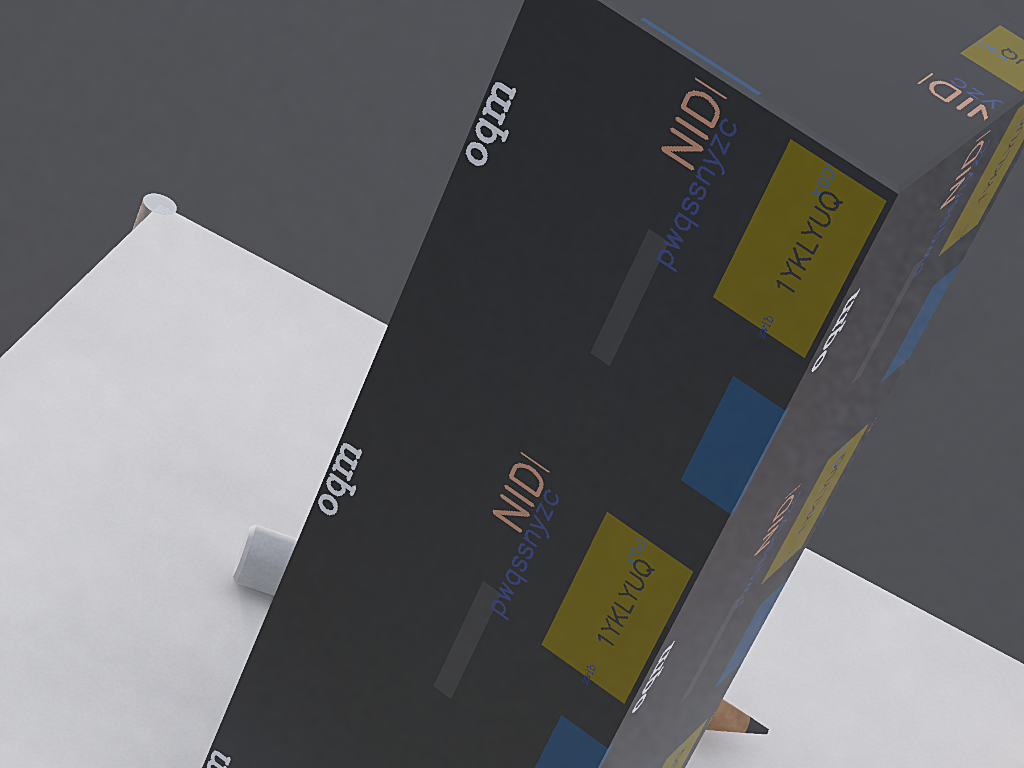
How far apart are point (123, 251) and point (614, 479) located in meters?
0.275

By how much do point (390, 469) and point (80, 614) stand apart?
0.458 ft

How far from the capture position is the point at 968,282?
151.90 inches

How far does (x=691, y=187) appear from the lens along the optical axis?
1.570 ft

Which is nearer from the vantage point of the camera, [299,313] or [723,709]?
[723,709]

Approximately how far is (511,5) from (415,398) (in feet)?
11.527

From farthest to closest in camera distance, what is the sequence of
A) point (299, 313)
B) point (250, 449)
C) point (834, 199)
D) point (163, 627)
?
1. point (299, 313)
2. point (250, 449)
3. point (163, 627)
4. point (834, 199)

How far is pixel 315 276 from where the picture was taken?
335.6cm

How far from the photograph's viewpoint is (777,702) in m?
0.706

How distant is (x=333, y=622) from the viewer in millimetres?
548

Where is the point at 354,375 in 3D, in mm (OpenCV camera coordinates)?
(-38, -2, 746)

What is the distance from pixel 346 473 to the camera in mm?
534

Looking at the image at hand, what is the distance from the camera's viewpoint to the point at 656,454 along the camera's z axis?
50.0 cm

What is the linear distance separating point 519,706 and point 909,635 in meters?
0.231

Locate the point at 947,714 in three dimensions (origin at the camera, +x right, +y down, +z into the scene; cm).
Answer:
(10.2, 7.8, 72.5)

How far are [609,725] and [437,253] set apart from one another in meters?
0.086

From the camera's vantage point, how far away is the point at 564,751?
53.2 centimetres

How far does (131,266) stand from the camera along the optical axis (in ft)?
2.457

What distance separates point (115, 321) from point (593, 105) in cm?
27.1

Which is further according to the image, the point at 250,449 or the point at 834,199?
the point at 250,449

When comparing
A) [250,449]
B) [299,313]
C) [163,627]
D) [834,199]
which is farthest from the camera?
[299,313]

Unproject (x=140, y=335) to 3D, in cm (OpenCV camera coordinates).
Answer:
(-8.8, -1.1, 72.8)
